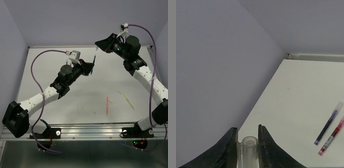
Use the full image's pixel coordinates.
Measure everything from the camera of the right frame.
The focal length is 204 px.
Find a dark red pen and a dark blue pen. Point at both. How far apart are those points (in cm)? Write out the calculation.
Dark red pen: at (337, 130), depth ≈ 53.0 cm
Dark blue pen: at (327, 126), depth ≈ 55.4 cm
Difference in the image plane ≈ 1.7 cm
Depth difference = 55.4 − 53.0 = 2.4 cm
Straight-line distance = √(difference in the image plane² + depth difference²) = √(1.7² + 2.4²) = 2.9 cm
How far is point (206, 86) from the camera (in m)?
0.740
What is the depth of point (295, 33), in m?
0.709
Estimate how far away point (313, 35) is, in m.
0.659
